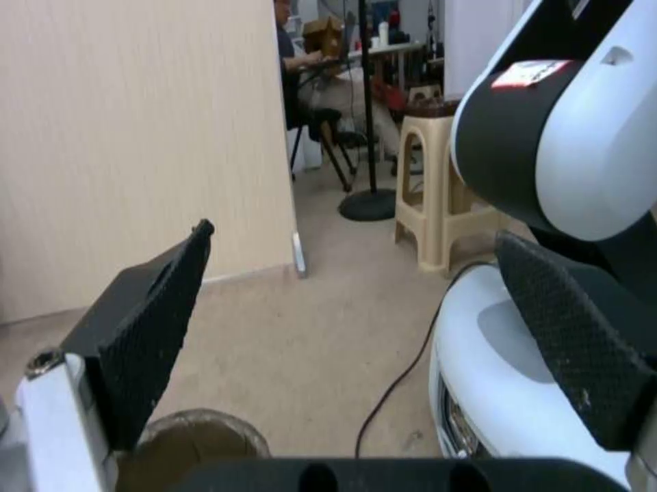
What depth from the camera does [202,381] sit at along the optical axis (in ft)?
2.897

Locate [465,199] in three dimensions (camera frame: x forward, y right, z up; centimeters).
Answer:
(126.5, 51.2, 13.1)

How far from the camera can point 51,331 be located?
116.9 centimetres

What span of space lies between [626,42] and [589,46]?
19.9 cm

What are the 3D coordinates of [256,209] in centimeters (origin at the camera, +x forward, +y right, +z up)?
(131.6, -28.8, 10.8)

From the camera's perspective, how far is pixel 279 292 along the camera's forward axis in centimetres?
121.4

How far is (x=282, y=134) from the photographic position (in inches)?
50.16

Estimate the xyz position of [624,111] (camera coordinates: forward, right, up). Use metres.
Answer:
(0.286, 0.255, 0.088)

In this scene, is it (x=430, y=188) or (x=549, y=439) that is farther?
(x=430, y=188)

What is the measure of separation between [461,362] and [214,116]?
41.88 inches

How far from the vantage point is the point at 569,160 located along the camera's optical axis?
30.9 centimetres

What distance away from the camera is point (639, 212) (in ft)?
1.016

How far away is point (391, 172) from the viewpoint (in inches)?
93.32

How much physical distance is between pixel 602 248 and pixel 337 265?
3.308ft

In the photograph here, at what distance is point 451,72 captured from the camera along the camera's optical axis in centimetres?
158.4

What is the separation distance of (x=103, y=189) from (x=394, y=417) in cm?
116.4

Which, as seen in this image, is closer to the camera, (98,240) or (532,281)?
(532,281)

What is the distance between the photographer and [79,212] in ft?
3.957

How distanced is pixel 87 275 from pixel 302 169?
1845 mm

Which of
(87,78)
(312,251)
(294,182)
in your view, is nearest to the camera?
(87,78)

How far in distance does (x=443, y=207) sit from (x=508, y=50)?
731 millimetres

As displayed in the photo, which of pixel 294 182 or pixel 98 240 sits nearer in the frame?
pixel 98 240

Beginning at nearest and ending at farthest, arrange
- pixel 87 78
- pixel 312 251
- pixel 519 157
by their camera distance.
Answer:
pixel 519 157 → pixel 87 78 → pixel 312 251
